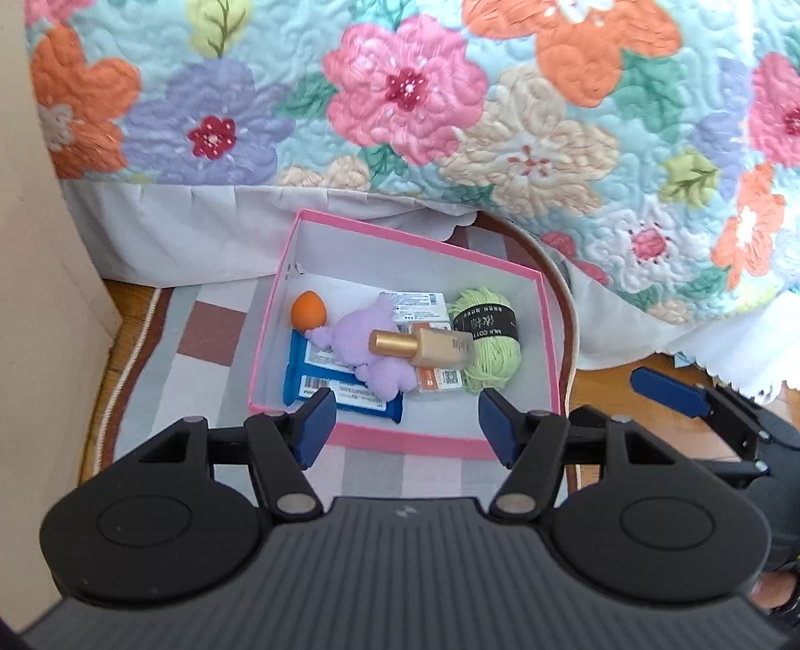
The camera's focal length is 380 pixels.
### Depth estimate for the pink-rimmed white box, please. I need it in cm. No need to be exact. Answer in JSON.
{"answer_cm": 41}

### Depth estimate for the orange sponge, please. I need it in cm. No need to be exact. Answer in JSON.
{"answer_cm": 38}

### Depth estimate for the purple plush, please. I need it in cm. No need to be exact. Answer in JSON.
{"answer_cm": 37}

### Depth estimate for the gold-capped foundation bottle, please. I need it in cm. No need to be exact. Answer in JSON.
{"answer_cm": 37}

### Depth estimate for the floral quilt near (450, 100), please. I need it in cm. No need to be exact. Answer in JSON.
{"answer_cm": 29}

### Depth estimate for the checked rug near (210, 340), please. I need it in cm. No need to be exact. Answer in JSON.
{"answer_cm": 37}

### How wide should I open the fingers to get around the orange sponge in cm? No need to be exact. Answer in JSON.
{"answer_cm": 4}

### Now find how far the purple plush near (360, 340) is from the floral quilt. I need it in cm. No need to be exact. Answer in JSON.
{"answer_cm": 24}

